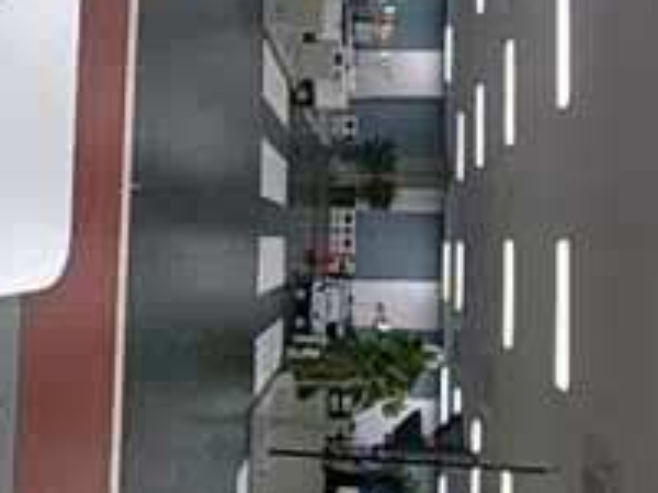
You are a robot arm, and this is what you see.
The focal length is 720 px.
The distance from the camera to the spot at column 626, row 136 is 4.80 m.
Seen from the camera, the spot at column 57, row 327 lies at a depth of 2.45 m.
From the camera's viewpoint, the farther of the spot at column 626, row 274 and the spot at column 301, row 136 is the spot at column 301, row 136.
The spot at column 254, row 432 lies at roughly 6.40 m from the camera.
The spot at column 100, row 405 appears at a camera distance of 2.90 m.
